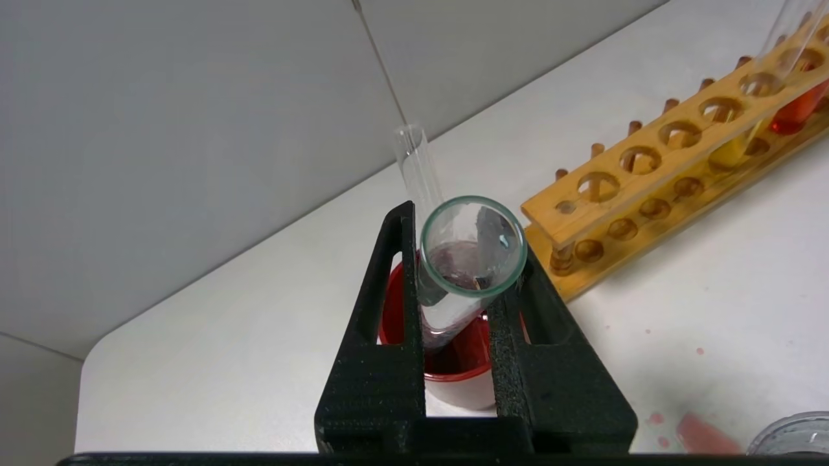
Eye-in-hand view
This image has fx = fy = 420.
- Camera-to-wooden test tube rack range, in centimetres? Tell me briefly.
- 22.8 cm.
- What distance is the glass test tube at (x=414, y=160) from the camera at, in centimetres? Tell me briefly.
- Around 41.5 cm.
